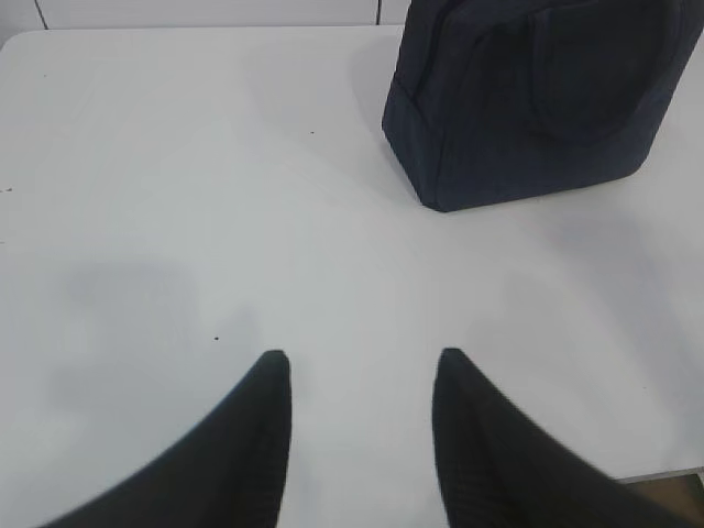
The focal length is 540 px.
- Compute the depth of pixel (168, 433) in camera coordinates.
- 28.7 cm.
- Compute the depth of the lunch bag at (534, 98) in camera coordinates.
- 36.4 cm.
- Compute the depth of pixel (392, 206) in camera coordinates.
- 41.2 cm.
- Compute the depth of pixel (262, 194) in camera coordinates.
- 41.4 cm.
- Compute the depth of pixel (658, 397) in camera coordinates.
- 31.6 cm.
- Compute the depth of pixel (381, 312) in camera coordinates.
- 34.4 cm.
